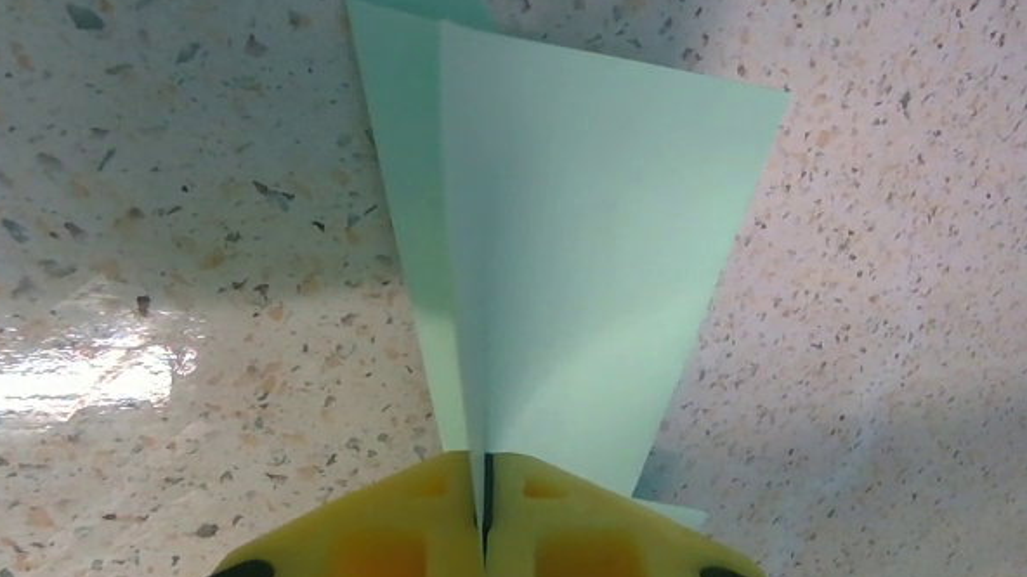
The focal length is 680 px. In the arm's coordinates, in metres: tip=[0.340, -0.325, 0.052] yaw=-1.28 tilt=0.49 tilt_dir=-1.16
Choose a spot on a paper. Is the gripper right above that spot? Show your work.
Paper: at (571, 188)
Where the gripper would land: (387, 347)
Error right in the picture ≈ 0.027 m
Error up in the picture ≈ 0.032 m
Picture right, in the arm's axes = (cos(yaw), sin(yaw)) = (cos(-1.28), sin(-1.28)) = (0.287, -0.958)
Picture up, in the arm's axes = (-sin(yaw), cos(yaw)) = (0.958, 0.287)
Move = error right × picture right + error up × picture up = 0.027 × (0.287, -0.958) + 0.032 × (0.958, 0.287) = (0.038, -0.017) m
Goal = tip + move = (0.340, -0.325) + (0.038, -0.017) = (0.378, -0.342) m
Length of the move = √(0.038² + (-0.017)²) = 0.042 m
Lined up (within 0.02 m)? 0.042 ≥ 0.02, so no
